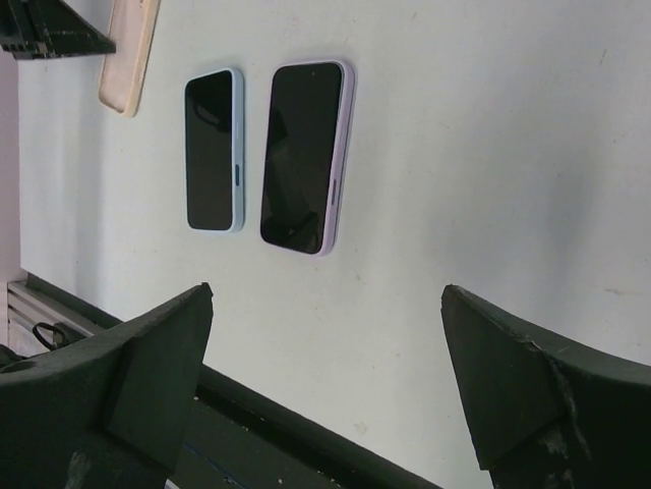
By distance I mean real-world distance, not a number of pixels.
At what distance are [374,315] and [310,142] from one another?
0.142 meters

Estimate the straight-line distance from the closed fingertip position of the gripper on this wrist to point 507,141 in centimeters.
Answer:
16.3

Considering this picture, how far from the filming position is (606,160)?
0.212 meters

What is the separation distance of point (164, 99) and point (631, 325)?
0.455m

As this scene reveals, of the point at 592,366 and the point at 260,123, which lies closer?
the point at 592,366

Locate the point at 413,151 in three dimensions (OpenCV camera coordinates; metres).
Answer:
(0.058, -0.066, 0.274)

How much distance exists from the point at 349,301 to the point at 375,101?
0.151m

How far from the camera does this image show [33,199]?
65.3 centimetres

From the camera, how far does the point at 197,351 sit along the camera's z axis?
13.2 cm

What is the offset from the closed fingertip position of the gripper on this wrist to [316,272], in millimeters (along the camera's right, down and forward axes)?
(-10, 4, 180)

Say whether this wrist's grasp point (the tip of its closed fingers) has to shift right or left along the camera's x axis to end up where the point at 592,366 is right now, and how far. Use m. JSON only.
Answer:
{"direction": "right", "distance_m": 0.050}

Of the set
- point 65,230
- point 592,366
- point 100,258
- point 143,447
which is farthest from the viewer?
point 65,230

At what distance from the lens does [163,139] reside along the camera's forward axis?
0.436m

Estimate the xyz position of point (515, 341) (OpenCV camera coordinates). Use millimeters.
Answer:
(42, 22, 90)

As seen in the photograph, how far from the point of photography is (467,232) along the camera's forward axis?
10.15 inches

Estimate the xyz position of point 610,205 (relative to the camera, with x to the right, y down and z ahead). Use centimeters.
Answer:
(15.2, -2.3, 21.3)

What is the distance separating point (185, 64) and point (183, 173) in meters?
0.111

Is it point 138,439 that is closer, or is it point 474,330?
point 138,439

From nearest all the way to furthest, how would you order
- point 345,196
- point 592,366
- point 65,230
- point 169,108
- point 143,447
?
point 592,366 < point 143,447 < point 345,196 < point 169,108 < point 65,230

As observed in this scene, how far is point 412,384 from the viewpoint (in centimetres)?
28.7

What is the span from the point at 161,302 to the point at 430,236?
33.3 centimetres

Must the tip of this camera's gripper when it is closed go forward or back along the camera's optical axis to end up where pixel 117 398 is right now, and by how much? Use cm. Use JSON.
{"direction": "back", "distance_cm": 6.7}

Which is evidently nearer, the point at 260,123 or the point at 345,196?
the point at 345,196

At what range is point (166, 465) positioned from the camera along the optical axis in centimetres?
10.8

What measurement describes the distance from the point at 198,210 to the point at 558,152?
0.310 meters

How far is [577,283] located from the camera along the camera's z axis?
0.224 meters

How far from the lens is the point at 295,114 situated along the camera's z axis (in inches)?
12.45
